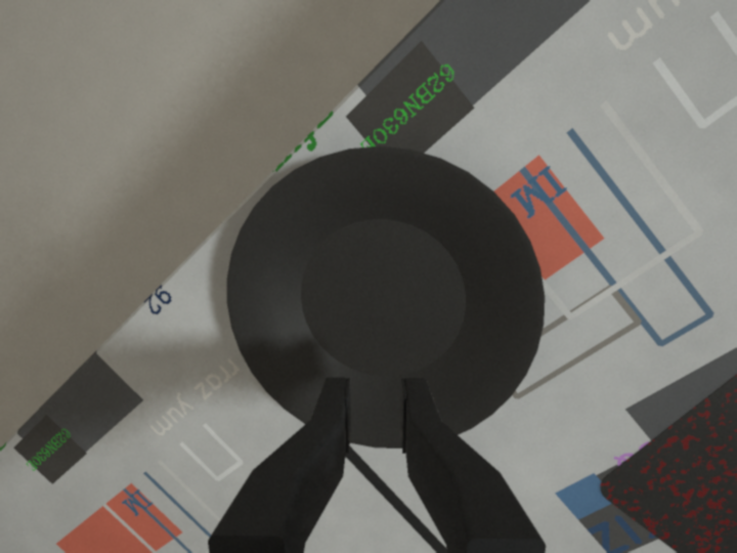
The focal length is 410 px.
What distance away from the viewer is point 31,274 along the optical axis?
1152mm

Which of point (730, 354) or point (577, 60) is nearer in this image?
point (577, 60)

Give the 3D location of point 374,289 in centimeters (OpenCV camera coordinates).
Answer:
(0.3, 0.7, 21.7)

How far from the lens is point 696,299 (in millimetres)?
198

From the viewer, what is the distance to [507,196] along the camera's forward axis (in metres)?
0.20

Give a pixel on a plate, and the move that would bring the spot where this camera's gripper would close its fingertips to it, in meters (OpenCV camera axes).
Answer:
(386, 290), offset (0.006, -0.044, 0.051)

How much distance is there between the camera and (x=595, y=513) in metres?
0.24

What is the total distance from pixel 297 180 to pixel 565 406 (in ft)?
0.60

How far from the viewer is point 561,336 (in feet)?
0.70

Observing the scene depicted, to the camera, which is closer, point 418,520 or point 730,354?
point 730,354

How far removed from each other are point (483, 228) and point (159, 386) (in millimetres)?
219

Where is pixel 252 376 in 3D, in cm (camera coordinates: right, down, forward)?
(-7.0, 6.0, 24.9)

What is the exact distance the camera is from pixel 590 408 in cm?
22.1

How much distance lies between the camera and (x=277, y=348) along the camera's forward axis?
225 mm

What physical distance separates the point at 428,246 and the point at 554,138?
0.07 meters

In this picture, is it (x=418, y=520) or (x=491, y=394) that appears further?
(x=418, y=520)

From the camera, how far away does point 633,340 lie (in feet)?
0.68

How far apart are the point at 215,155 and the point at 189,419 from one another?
2.762 feet
